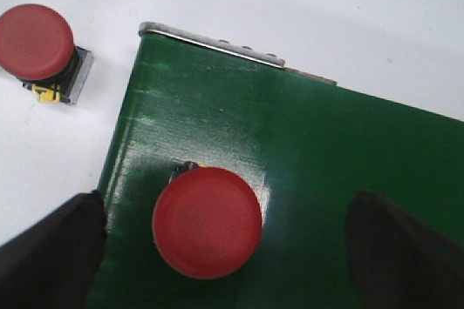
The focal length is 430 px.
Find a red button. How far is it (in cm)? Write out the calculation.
Location: (206, 216)
Edges: (207, 167), (207, 278)
Size in pixels = 278 - 167 = 111 px
True size ≈ 4.0 cm
Distance = focal length * true size / size in pixels = 430 * 4.0 / 111 = 15.5 cm
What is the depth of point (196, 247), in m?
0.156
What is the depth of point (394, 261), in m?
0.092
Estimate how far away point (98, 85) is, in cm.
28.6
